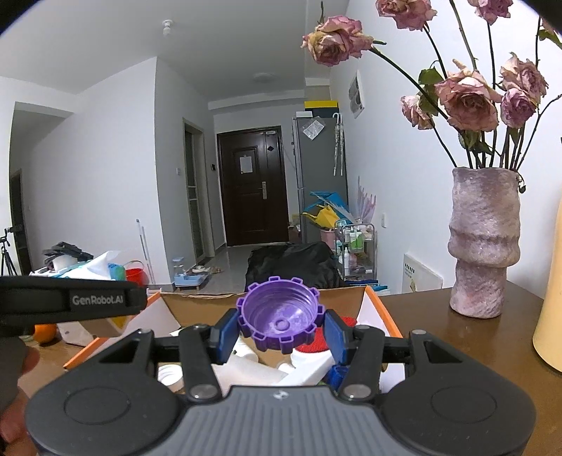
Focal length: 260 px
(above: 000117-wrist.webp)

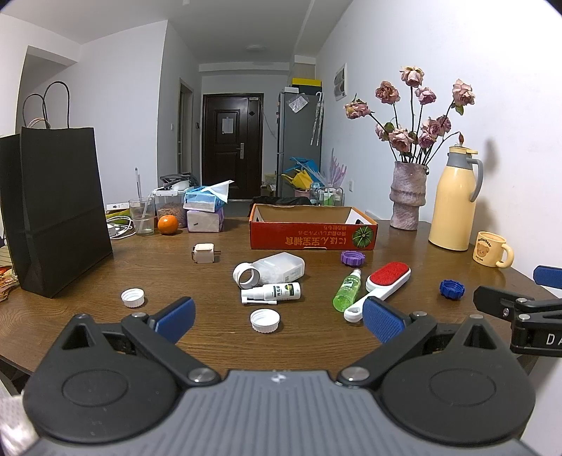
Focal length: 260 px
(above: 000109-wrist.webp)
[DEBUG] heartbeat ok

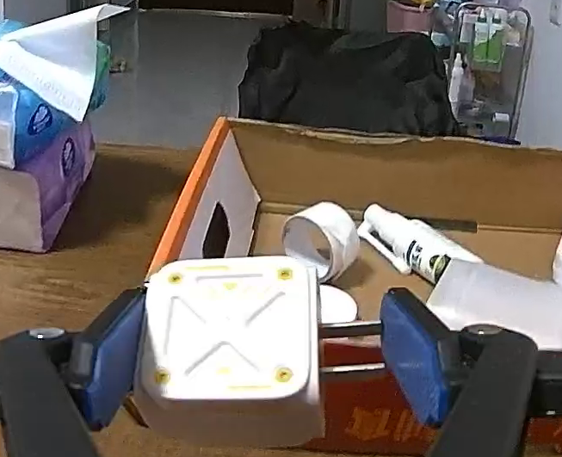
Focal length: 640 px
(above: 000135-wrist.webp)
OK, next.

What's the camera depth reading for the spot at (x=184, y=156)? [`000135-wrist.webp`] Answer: Approx. 0.55 metres
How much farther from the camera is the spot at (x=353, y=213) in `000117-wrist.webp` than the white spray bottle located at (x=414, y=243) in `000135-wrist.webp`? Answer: 2.14 metres
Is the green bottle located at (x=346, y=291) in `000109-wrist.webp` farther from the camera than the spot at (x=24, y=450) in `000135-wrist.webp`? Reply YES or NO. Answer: YES
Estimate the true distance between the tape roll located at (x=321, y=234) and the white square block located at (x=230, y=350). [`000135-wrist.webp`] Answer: Approx. 0.26 metres
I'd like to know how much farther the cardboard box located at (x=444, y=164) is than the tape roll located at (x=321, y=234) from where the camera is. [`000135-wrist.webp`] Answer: Approx. 0.06 metres
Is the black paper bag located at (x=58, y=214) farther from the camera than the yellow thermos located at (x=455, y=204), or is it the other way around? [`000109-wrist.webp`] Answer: The yellow thermos
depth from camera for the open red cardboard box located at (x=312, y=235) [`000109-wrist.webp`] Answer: Approx. 0.65 metres
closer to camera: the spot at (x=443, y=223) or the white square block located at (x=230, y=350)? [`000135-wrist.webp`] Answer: The white square block located at (x=230, y=350)
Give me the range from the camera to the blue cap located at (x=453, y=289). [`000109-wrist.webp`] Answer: Approx. 0.42 metres
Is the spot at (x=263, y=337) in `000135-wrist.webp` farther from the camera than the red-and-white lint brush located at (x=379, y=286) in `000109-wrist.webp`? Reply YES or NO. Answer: NO
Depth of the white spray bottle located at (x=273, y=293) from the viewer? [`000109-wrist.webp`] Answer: Approx. 0.42 metres
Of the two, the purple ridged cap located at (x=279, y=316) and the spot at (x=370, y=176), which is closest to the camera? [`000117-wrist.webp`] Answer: The purple ridged cap located at (x=279, y=316)
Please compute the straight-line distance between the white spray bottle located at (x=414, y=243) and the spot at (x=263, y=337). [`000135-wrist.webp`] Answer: Approx. 0.28 metres
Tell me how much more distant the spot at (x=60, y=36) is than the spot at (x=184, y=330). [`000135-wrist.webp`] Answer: Approx. 0.26 metres
